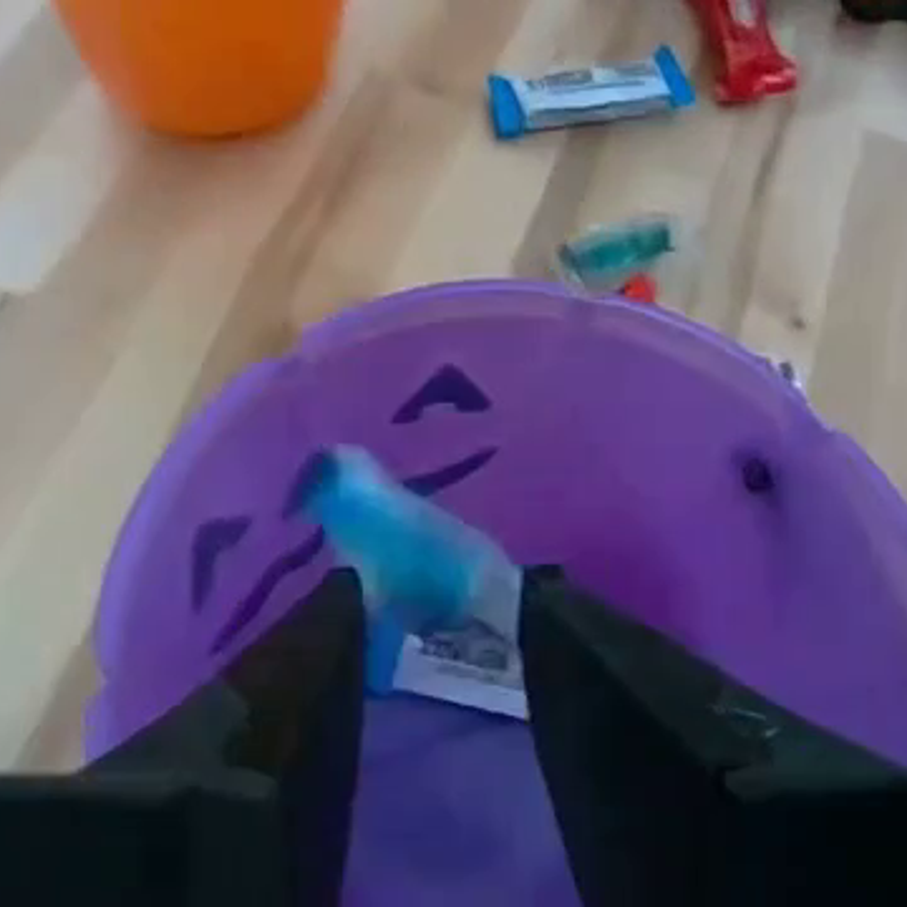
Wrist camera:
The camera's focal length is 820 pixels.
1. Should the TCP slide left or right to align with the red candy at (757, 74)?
right
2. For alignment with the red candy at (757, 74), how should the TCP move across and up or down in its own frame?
right by 17.4 cm / up by 9.7 cm
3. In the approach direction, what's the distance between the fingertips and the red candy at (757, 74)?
about 33.0 cm
